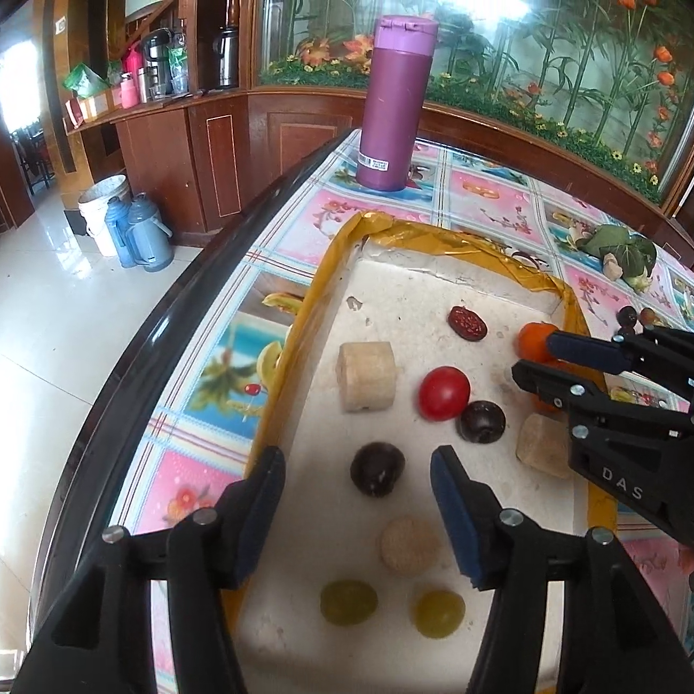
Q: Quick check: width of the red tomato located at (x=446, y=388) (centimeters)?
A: 2.9
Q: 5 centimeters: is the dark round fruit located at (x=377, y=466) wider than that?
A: no
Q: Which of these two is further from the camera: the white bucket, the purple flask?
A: white bucket
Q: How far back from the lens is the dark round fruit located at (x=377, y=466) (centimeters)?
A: 15.0
